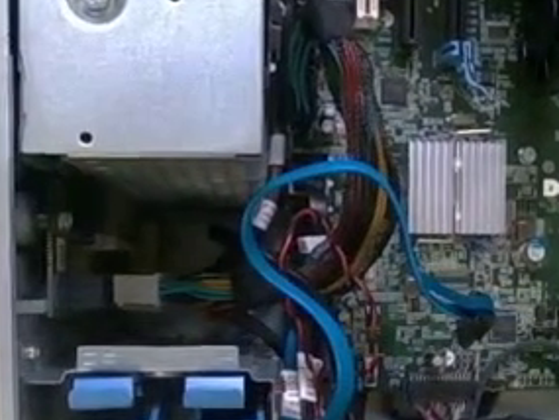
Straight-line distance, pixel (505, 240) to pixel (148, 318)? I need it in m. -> 0.168 meters or so.
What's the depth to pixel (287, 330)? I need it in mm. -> 306 millimeters.
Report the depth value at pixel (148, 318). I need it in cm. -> I'd estimate 27.9 centimeters.
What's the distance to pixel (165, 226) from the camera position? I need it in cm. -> 34.5 centimeters.
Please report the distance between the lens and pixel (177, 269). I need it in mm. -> I'd estimate 345 millimeters.
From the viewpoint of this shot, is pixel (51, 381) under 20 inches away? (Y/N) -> Y
